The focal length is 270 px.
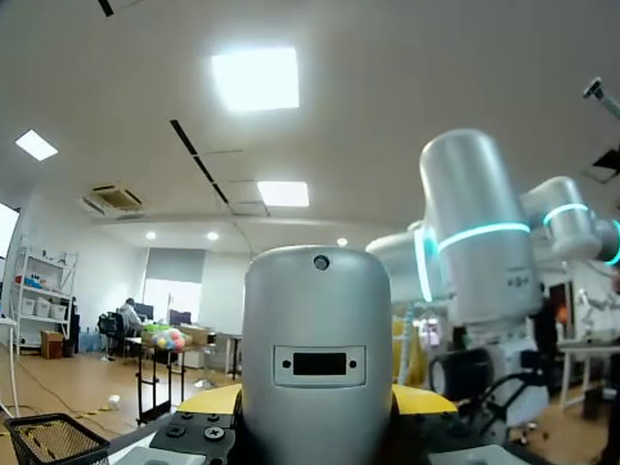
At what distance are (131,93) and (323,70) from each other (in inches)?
62.58

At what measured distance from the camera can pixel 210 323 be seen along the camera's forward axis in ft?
15.355

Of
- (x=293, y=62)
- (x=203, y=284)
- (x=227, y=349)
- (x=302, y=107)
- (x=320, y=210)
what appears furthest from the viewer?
(x=203, y=284)

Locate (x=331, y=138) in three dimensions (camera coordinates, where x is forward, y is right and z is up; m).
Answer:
(2.464, 0.191, 0.891)

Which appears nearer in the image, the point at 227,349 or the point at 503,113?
the point at 503,113

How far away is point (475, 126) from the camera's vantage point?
1.979 m

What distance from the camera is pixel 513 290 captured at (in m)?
0.167

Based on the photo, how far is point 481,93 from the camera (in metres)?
1.621

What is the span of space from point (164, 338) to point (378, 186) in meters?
2.759

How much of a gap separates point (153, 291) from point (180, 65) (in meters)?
4.730

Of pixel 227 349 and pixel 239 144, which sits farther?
pixel 227 349

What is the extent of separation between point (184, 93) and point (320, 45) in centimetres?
113.5

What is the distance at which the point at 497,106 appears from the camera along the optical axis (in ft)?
5.529

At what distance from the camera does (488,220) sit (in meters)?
0.191

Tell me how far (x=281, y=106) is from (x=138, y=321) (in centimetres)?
456.9

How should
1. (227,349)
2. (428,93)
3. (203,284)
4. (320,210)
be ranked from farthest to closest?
(203,284), (227,349), (320,210), (428,93)

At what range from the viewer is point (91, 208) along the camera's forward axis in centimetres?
356.5

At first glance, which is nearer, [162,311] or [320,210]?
[320,210]

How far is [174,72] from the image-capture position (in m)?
1.643

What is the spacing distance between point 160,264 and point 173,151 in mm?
3435

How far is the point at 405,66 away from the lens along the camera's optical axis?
62.62 inches

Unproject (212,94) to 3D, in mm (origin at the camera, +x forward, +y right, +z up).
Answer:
(1926, -786, 1145)

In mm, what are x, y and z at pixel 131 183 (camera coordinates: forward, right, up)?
(3109, -2413, 750)
